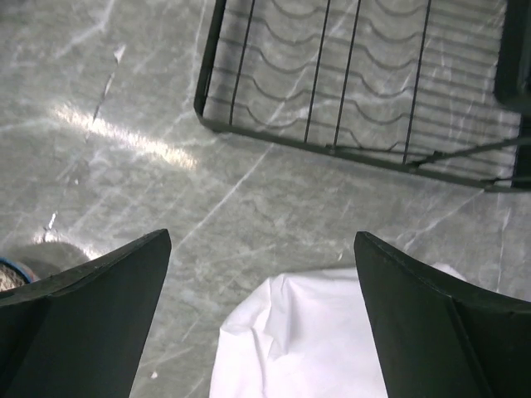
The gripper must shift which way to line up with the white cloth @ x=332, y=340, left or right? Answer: right
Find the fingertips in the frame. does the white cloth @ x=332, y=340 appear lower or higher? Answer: lower
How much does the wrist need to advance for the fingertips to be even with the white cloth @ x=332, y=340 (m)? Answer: 0.038 meters
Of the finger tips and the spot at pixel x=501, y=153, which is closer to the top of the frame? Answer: the spot at pixel x=501, y=153
